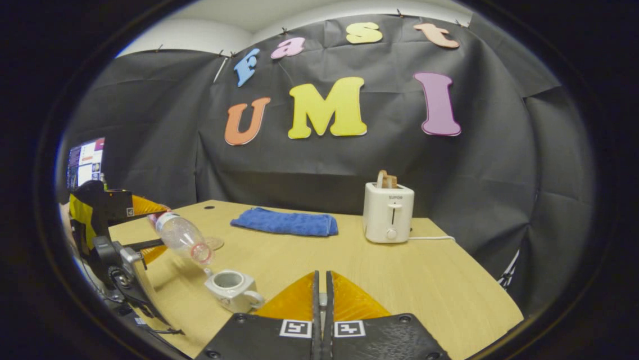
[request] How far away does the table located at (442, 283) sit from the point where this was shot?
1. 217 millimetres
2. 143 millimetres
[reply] 1. 217 millimetres
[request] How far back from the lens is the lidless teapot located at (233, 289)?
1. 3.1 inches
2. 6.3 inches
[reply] 2. 6.3 inches
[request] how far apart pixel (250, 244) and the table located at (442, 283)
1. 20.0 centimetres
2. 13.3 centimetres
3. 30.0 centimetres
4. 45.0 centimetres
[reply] 4. 45.0 centimetres
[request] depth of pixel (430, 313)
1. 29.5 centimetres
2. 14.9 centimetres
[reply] 2. 14.9 centimetres
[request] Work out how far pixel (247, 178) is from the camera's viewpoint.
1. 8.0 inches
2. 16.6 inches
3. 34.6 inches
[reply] 3. 34.6 inches
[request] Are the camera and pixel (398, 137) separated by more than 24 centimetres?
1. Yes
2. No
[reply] 1. Yes
